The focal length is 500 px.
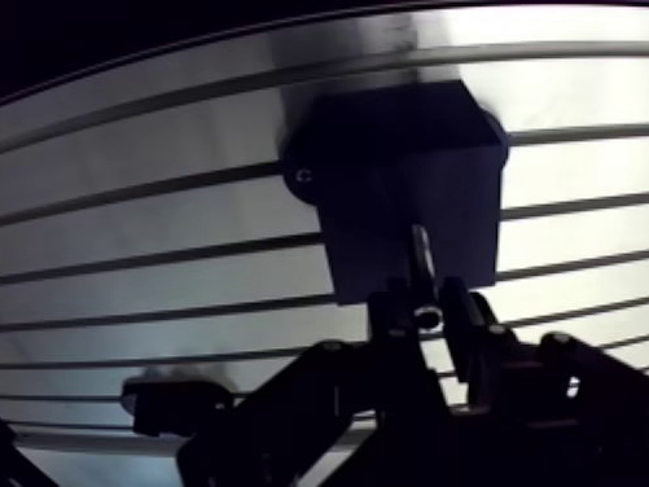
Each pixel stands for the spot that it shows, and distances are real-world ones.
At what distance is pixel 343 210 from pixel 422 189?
0.032 metres

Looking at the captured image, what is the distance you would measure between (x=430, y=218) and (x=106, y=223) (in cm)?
19.8

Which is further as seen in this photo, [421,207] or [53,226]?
[53,226]

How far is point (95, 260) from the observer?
0.998ft

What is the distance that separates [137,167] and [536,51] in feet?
0.729

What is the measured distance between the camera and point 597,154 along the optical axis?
0.829ft

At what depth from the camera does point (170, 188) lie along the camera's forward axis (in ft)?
0.900

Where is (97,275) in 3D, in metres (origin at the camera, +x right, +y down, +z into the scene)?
(-0.154, 0.021, 0.312)

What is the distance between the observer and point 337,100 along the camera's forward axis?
23.1 centimetres

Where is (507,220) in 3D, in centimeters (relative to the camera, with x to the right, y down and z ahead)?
(10.9, -1.4, 28.4)

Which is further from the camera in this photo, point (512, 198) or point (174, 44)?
point (512, 198)

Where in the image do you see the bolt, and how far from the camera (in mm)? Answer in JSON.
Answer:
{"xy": [421, 253], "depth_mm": 185}

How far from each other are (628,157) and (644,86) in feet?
0.153

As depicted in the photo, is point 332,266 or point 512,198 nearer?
point 332,266

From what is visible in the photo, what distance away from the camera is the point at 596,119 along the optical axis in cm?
23.8

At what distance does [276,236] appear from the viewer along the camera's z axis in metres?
0.294

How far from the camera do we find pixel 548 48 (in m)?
0.221

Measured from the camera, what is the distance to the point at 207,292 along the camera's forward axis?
12.62 inches
